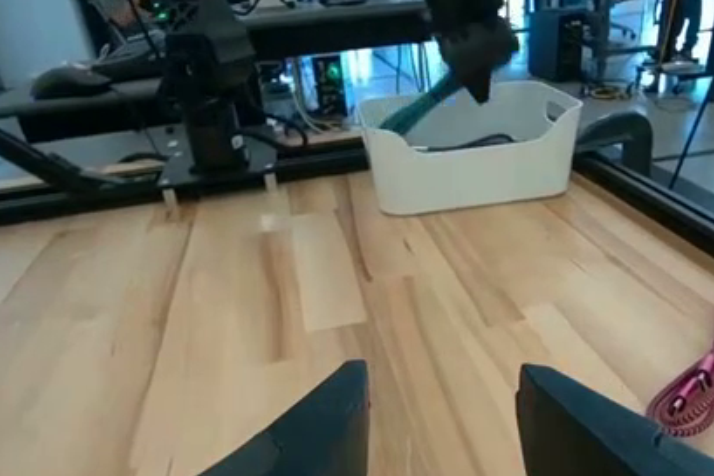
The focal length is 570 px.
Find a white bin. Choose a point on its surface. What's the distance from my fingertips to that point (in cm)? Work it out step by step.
Where the fingertips would meet: at (451, 380), depth ≈ 10.9 cm
White bin: at (428, 182), depth ≈ 49.9 cm
Ahead = object depth - fingertip depth = 49.9 - 10.9 = 39.0 cm
Right of the fingertips ≈ 1.8 cm
Down from the fingertips ≈ -10.8 cm
Total distance = √(ahead² + right² + down²) = √(39.0² + 1.8² + (-10.8)²) = 40.5 cm
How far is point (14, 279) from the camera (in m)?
0.472
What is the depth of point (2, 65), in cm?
484.9
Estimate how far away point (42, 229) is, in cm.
56.3
